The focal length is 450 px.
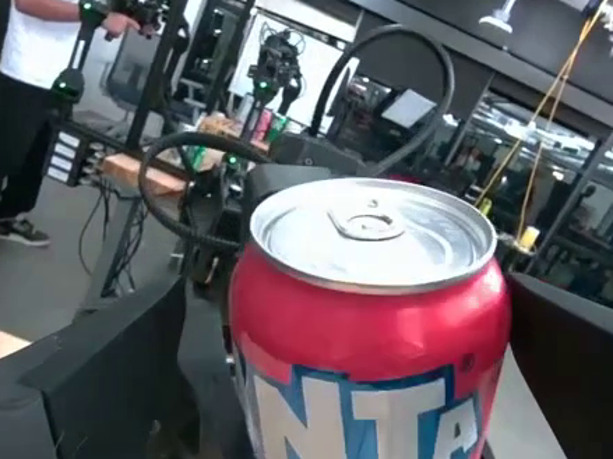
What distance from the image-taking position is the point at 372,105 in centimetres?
406.6

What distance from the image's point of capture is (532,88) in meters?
3.569

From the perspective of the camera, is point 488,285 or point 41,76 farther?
point 41,76

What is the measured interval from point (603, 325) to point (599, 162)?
444.4 cm

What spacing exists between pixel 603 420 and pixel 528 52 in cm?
406.1

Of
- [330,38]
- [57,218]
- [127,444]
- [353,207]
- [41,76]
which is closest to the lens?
[127,444]

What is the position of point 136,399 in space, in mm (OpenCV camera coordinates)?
(-31, 31, 84)

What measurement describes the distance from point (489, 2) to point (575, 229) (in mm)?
2064

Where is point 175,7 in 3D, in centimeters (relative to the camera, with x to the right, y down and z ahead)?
(-40.6, -68.7, 138.3)

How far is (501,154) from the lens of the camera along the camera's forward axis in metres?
3.751

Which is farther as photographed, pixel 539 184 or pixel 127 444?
pixel 539 184

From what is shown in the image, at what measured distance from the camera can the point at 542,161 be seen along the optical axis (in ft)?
12.266

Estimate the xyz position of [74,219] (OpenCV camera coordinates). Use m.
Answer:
(-1.423, -0.061, 2.774)

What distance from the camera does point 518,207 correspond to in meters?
3.860

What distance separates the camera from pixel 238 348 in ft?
0.319

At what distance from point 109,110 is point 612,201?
4.242 meters

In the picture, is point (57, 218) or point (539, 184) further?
point (539, 184)

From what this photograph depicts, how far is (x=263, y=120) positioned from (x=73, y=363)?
5.808 feet

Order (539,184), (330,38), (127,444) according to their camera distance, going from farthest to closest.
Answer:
(539,184) → (330,38) → (127,444)

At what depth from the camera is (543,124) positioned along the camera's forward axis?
365.8cm

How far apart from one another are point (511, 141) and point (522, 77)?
1.669 feet

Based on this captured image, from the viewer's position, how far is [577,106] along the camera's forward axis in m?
3.592

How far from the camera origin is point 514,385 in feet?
9.834
